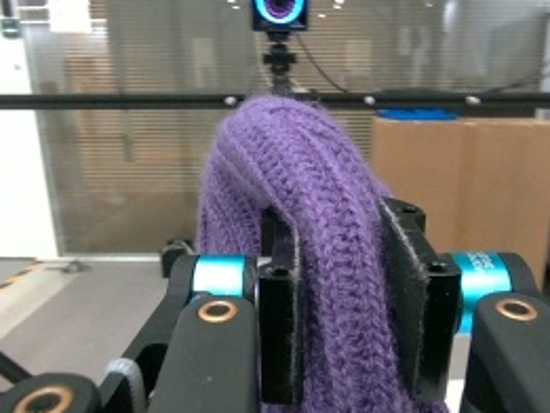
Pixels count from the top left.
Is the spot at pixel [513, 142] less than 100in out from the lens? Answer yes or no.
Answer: yes
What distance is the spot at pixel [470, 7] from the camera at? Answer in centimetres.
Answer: 240.6cm
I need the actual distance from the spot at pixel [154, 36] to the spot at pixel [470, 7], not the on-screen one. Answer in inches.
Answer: 66.2in
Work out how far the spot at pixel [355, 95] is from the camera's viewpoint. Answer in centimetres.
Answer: 111.5cm
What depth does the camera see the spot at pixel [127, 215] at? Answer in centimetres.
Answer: 272.4cm
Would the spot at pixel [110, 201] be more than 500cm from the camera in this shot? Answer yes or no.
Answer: no
